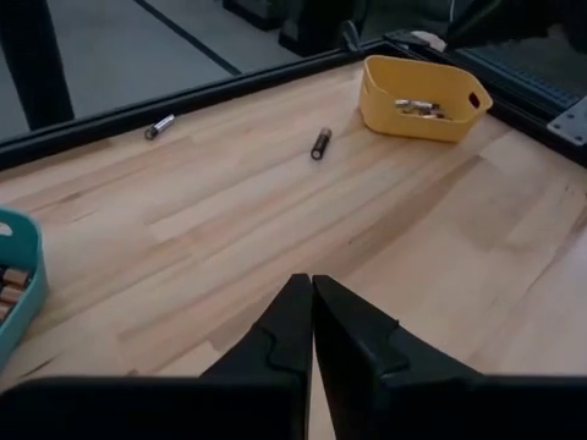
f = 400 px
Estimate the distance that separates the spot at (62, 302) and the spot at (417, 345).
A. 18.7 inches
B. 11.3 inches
B
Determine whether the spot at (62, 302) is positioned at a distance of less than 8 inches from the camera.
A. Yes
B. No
B
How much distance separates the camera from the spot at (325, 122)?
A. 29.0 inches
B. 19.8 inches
B
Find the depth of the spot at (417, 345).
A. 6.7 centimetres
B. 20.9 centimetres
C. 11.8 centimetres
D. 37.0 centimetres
A
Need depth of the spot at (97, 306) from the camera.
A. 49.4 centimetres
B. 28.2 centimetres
B
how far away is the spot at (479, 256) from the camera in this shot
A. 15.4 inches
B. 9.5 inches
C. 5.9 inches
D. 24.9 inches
A
